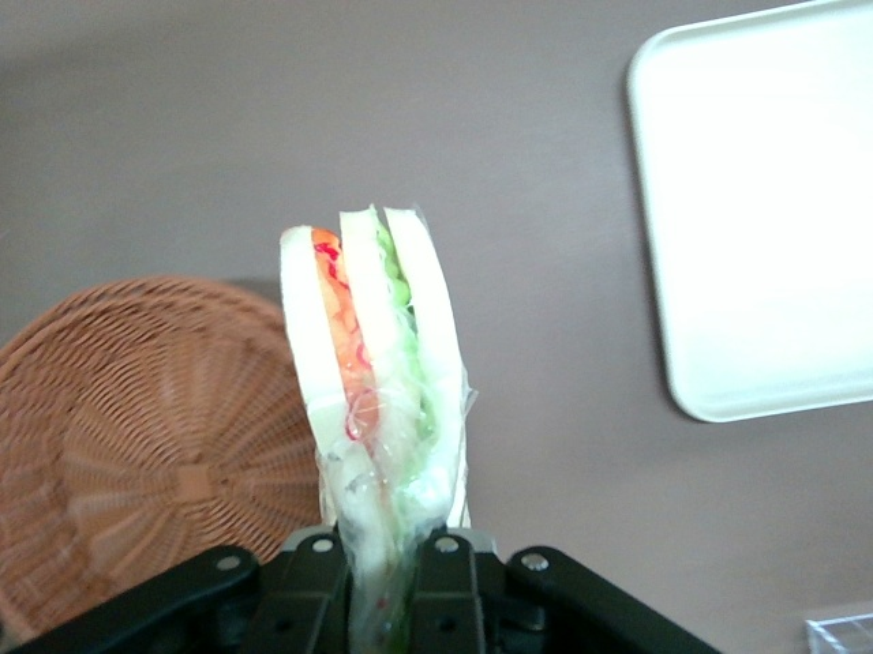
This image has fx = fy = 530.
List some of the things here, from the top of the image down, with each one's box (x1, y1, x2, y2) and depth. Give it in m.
1. white tray: [629, 0, 873, 421]; 0.353 m
2. brown wicker basket: [0, 277, 319, 639]; 0.376 m

